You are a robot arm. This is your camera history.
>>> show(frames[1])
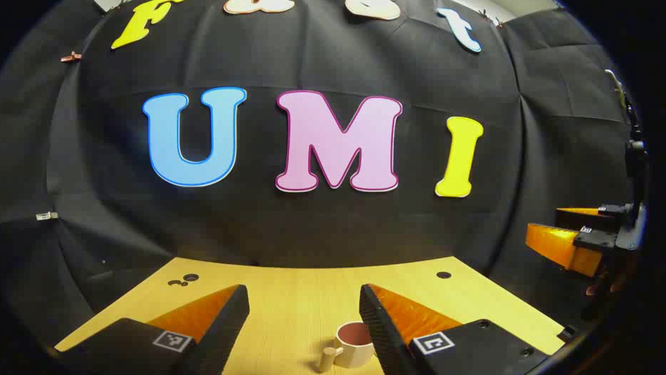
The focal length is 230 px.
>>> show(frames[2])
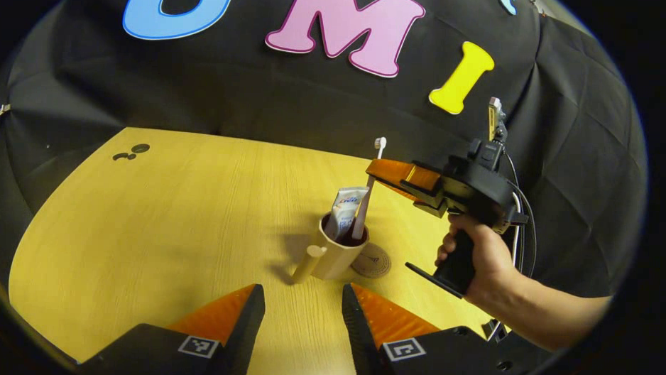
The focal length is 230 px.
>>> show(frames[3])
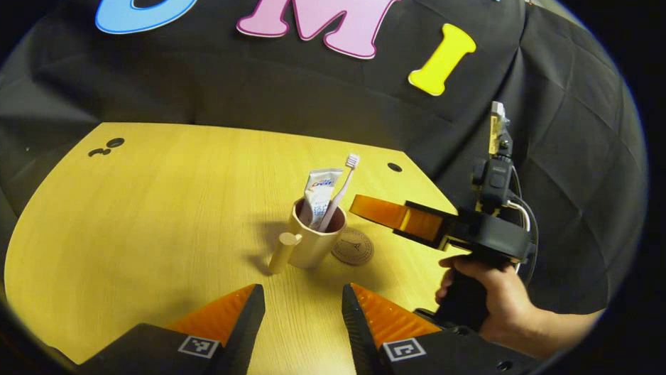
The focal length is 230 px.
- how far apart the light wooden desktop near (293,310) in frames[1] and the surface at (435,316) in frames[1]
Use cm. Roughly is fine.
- 49 cm.
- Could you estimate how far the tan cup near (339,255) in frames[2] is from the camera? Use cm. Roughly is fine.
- 31 cm.
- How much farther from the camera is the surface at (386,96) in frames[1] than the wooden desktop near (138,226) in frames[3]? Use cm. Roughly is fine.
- 34 cm.
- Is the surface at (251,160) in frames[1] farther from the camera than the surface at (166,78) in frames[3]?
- Yep.
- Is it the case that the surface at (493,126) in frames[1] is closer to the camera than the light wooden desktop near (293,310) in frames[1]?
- Nope.
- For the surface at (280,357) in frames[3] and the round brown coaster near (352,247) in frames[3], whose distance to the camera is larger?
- The round brown coaster near (352,247) in frames[3].
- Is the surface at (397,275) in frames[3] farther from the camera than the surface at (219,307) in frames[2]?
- Yep.
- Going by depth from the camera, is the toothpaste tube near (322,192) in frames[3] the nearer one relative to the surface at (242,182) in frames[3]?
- Yep.
